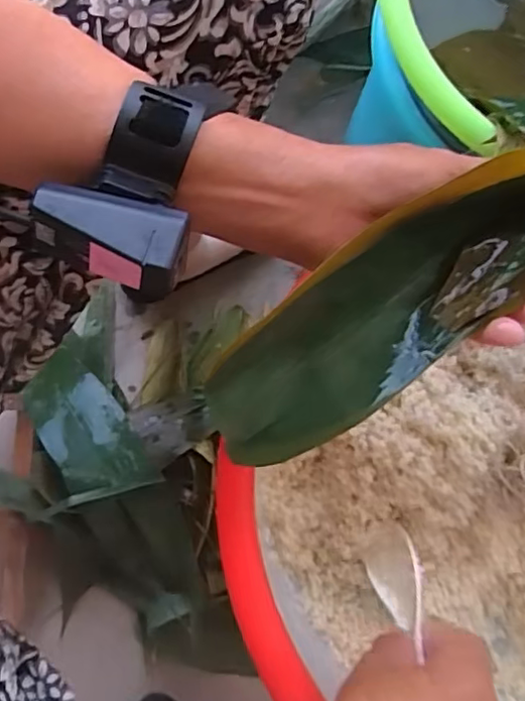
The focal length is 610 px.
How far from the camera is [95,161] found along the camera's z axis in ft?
0.831

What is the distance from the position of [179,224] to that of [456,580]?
33.7cm

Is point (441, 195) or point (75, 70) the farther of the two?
point (441, 195)

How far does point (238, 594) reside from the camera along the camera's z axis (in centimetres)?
37.2

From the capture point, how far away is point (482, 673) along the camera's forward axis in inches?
13.85

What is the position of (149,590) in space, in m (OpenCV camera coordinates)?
(-0.127, 0.252, 0.687)

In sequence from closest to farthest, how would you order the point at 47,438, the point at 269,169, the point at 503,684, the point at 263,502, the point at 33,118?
1. the point at 33,118
2. the point at 269,169
3. the point at 263,502
4. the point at 503,684
5. the point at 47,438

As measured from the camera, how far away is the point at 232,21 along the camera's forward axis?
0.955ft

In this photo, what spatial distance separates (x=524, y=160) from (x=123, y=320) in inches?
20.92

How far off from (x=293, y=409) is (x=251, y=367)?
0.037 m

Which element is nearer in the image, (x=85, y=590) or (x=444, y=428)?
(x=444, y=428)

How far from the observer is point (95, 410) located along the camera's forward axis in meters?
0.692

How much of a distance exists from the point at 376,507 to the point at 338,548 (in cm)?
4.9

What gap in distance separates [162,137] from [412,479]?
289 mm

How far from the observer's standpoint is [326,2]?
2.686ft

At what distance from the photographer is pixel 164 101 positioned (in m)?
0.251

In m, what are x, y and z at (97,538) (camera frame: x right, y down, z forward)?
(-0.183, 0.198, 0.673)

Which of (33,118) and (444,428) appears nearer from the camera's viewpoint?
(33,118)

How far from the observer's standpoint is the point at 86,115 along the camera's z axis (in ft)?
0.797

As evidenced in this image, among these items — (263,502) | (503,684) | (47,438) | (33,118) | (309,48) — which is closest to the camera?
(33,118)

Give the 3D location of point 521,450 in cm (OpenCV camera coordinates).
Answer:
(16.1, 5.9, 43.7)

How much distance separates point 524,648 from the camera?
49.7 cm

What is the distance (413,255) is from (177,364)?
459 mm
